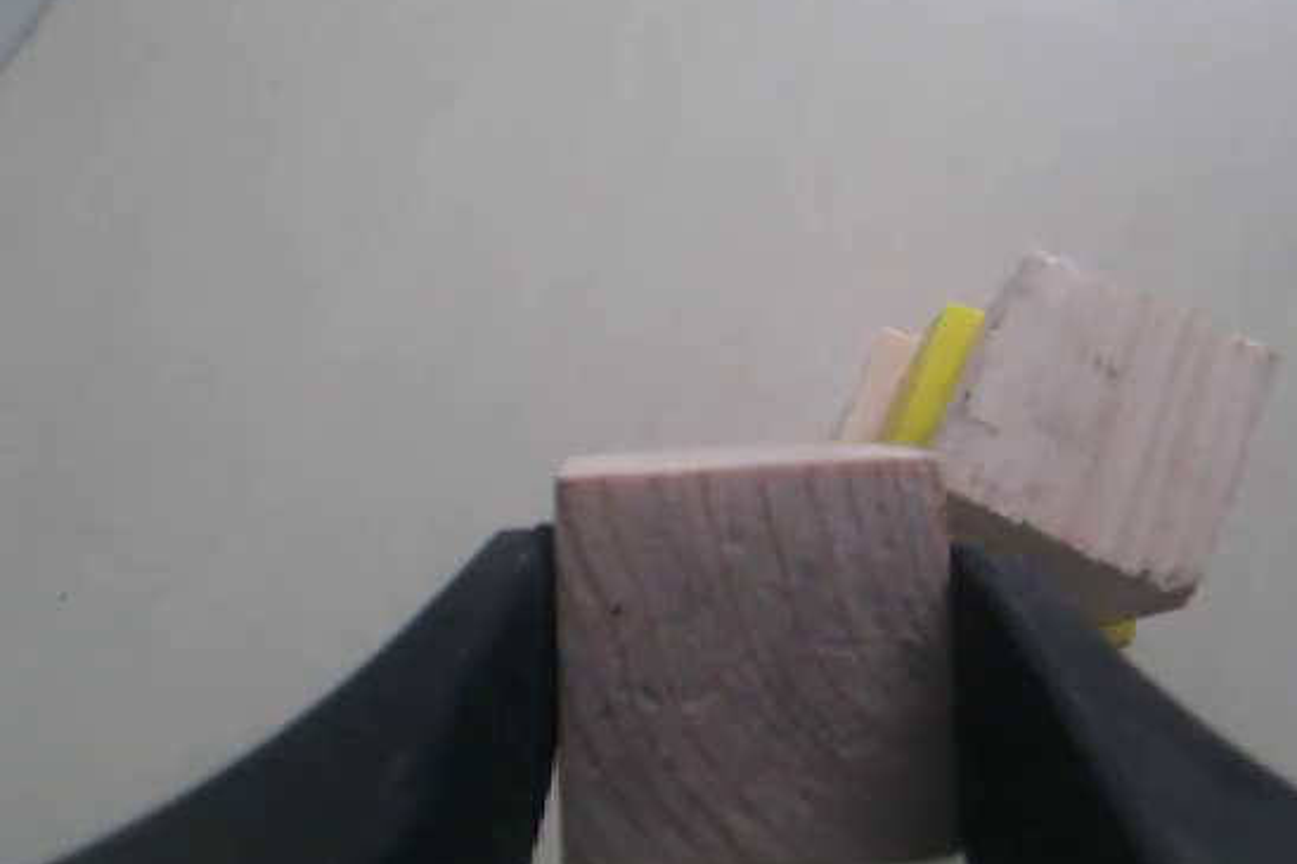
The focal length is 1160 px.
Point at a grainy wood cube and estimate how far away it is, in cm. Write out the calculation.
Pixel: (753, 590)
Edge pixels: (561, 671), (946, 658)
Size in the image = sqrt((946 - 561)^2 + (671 - 658)^2) = 385 px
Actual size: about 3.7 cm
Depth = focal length * actual size / size in the image = 1160 * 3.7 / 385 = 11.1 cm
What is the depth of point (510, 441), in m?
0.40
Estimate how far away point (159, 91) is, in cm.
43.6
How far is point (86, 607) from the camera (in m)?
0.38
